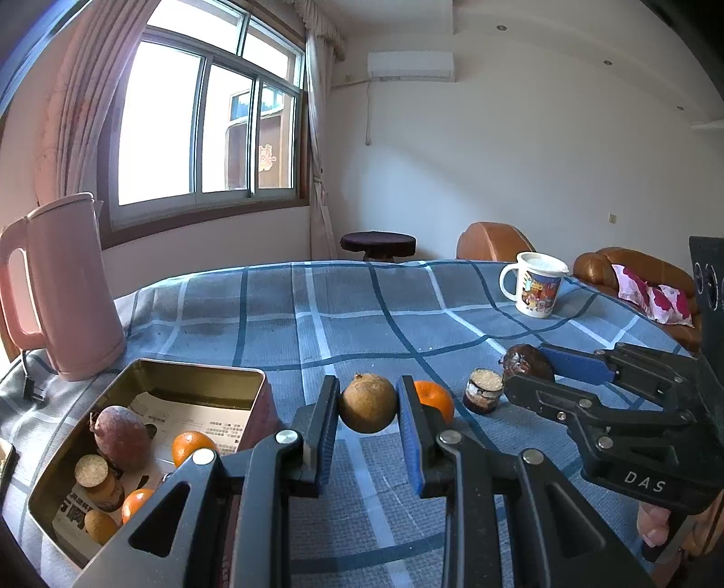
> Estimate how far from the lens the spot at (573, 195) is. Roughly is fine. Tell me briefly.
It's about 6 ft away.
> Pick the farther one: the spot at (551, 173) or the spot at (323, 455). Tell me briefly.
Probably the spot at (551, 173).
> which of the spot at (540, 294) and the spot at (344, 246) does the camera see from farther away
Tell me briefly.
I'd go with the spot at (344, 246).
